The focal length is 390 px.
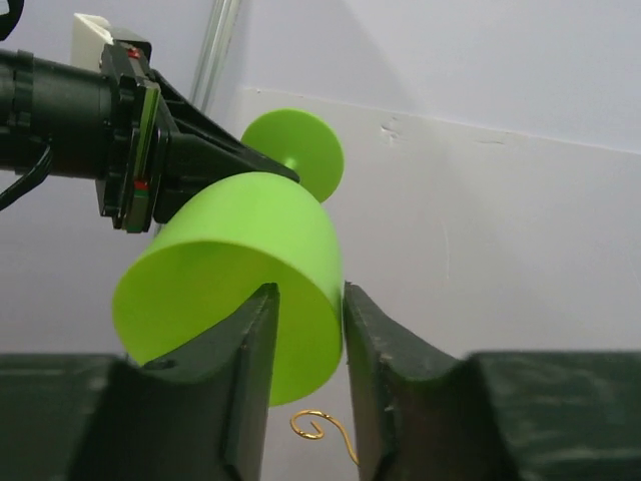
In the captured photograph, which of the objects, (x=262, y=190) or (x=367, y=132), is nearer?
(x=262, y=190)

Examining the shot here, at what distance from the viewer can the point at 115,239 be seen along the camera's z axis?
0.650 meters

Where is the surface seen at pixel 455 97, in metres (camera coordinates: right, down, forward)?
(0.160, -0.169, 0.448)

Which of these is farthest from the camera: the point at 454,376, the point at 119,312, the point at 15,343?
the point at 15,343

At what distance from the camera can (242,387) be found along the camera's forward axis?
3.12 inches

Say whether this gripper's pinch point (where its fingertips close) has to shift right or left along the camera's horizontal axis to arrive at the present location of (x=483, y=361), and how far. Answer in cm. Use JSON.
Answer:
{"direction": "right", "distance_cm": 1.7}

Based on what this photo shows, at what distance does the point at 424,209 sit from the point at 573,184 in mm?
148

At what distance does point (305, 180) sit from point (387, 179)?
239mm

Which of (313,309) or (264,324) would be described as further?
(313,309)

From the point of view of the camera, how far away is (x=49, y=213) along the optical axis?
561mm

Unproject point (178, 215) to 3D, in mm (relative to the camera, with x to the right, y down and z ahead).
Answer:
(-52, -11, 149)

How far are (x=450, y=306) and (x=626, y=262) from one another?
0.163m

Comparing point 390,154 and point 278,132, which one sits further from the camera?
point 390,154

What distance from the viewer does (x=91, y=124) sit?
0.611ft

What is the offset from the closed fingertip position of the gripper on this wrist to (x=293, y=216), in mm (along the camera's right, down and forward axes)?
(-6, -29, 5)

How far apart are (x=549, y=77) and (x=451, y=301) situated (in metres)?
0.250

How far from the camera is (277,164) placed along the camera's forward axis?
0.241 meters

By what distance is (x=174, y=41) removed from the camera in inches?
25.41

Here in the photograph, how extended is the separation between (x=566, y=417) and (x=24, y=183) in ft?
0.711

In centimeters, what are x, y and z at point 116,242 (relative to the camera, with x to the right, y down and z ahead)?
(-33.1, -0.5, 65.3)

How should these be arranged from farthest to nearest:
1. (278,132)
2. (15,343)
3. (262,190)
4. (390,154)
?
(15,343), (390,154), (278,132), (262,190)

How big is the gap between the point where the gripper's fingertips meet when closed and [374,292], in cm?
34.6

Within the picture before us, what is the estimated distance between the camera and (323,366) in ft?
0.489

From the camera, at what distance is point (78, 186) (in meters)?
0.580

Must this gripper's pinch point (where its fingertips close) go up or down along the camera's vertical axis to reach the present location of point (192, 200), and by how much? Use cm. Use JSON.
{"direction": "up", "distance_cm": 3.6}

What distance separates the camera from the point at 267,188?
16.5cm

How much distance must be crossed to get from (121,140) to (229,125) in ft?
1.650
